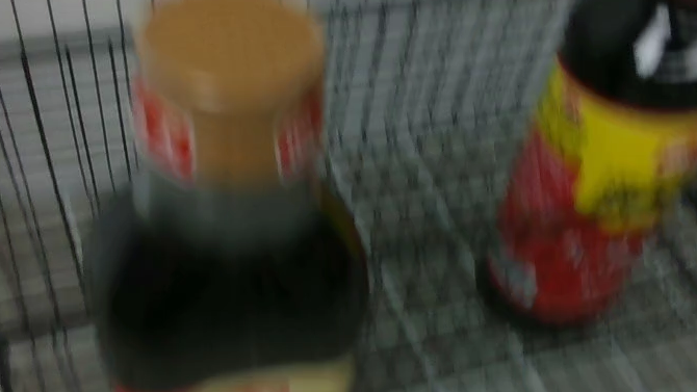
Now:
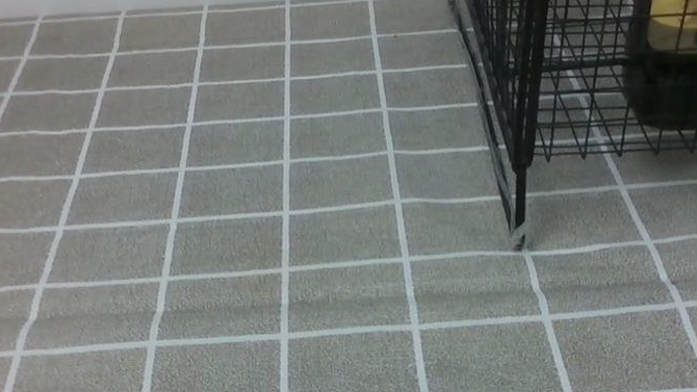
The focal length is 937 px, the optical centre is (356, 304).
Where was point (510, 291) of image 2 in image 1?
out of view
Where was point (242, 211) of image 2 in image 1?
out of view
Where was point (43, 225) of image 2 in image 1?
out of view
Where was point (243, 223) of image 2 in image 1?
out of view
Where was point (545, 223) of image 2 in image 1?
out of view
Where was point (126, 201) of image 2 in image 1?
out of view
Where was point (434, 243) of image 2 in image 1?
out of view
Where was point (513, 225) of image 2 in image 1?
out of view
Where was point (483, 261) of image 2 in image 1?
out of view
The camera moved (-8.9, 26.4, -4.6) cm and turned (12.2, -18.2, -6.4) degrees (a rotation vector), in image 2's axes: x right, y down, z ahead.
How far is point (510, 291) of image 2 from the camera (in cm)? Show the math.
In image 1: out of view, so can't triangulate
Depth ≈ 36.0 cm
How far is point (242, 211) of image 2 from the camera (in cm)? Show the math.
In image 1: out of view, so can't triangulate
Depth ≈ 40.9 cm
